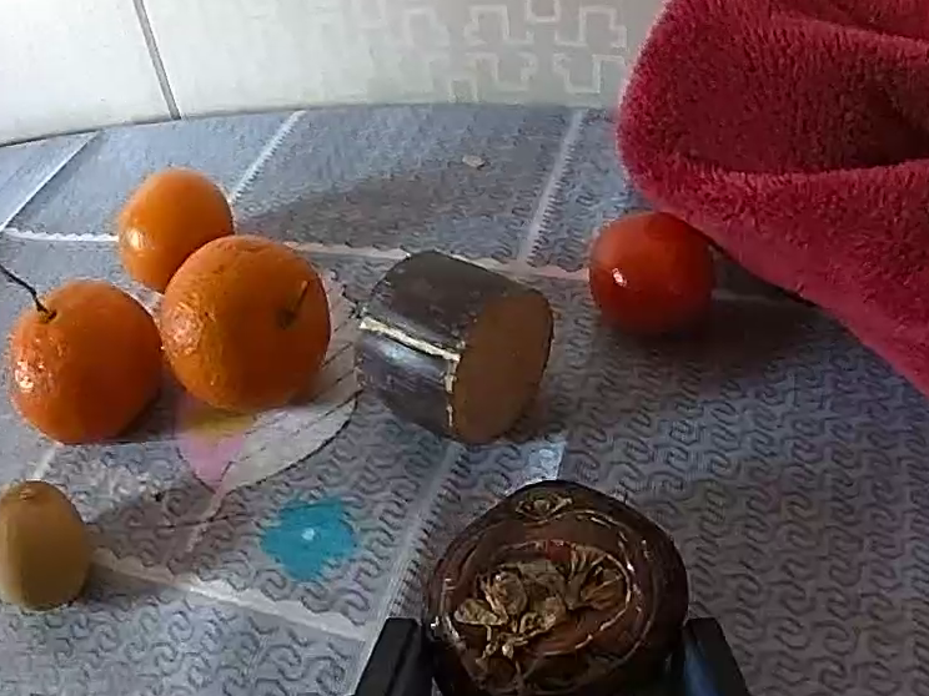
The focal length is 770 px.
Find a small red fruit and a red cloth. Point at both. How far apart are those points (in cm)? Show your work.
Small red fruit: at (652, 263), depth ≈ 16.6 cm
Red cloth: at (860, 129), depth ≈ 14.1 cm
Difference across the image ≈ 4.9 cm
Depth difference = 16.6 − 14.1 = 2.5 cm
Straight-line distance = √(difference across the image² + depth difference²) = √(4.9² + 2.5²) = 5.5 cm
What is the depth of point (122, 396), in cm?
16.0
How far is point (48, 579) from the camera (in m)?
0.130
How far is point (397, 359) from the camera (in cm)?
14.3
